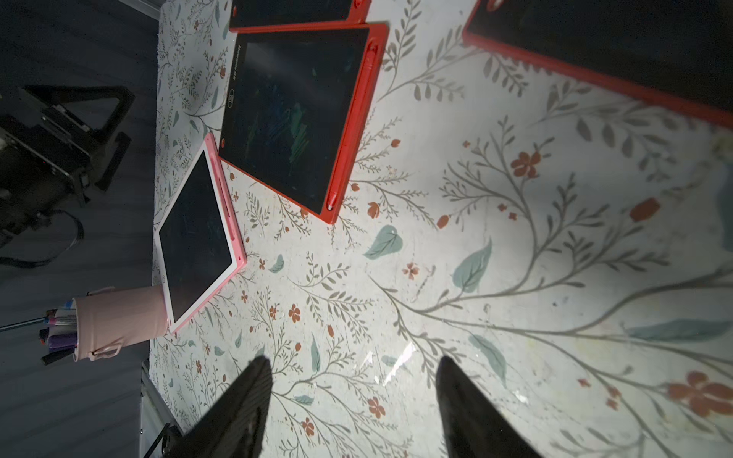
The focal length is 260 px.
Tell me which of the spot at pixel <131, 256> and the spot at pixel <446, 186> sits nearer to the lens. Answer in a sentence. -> The closer one is the spot at pixel <446, 186>.
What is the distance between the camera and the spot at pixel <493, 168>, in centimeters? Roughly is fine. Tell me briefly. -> Close to 14 cm.
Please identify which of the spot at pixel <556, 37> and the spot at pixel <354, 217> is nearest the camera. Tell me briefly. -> The spot at pixel <556, 37>.
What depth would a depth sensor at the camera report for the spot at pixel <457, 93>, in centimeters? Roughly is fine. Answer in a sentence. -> The camera is 15 cm from the spot at pixel <457, 93>.
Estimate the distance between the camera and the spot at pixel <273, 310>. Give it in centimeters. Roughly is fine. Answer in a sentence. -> The spot at pixel <273, 310> sits about 27 cm away.
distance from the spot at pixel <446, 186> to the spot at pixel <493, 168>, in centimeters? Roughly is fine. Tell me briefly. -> Approximately 3 cm.
